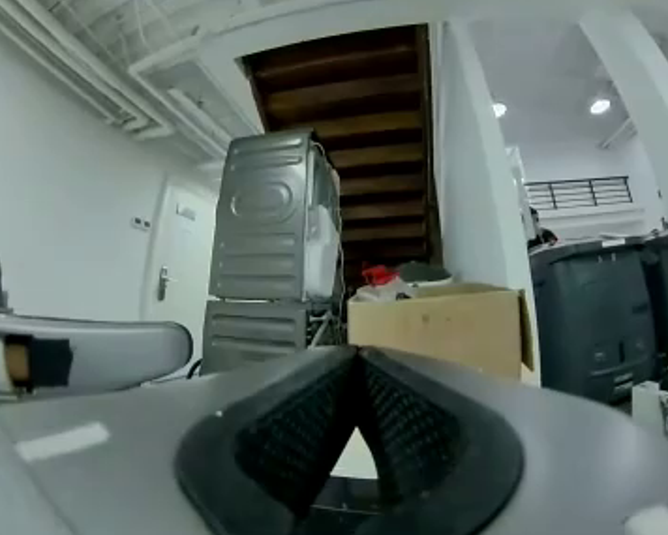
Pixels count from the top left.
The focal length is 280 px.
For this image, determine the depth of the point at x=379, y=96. About 5.5 feet from the camera.
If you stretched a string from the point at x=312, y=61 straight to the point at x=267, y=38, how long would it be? Somewhere around 1.1 feet.
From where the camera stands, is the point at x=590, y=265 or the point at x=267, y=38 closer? the point at x=590, y=265
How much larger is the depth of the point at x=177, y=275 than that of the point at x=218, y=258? The gap is 5.2 feet.
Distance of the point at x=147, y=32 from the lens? Maybe 4.6 feet.
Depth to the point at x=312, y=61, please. The depth is 5.1 feet.
